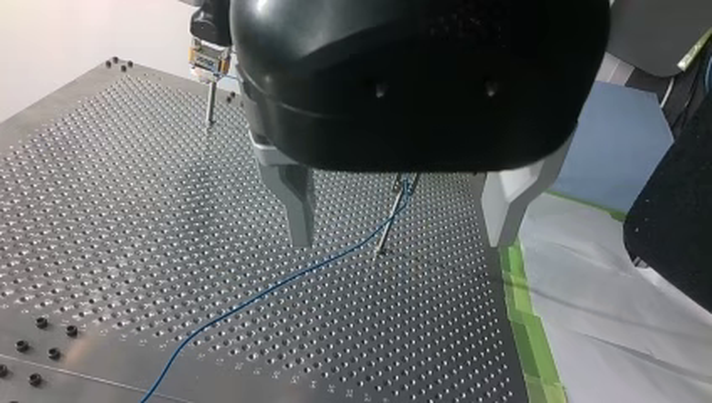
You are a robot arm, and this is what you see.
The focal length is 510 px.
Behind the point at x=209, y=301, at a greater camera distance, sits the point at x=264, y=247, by 0.105m.
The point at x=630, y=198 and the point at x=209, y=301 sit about 1.007m from each other.
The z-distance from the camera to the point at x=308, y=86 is 0.084m.
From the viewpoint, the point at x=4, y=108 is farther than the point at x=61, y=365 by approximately 1.202m.
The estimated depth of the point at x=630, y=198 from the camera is 1.188m.
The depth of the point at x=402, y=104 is 0.087m.
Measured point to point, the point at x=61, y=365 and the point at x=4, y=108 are 1.580m apart.
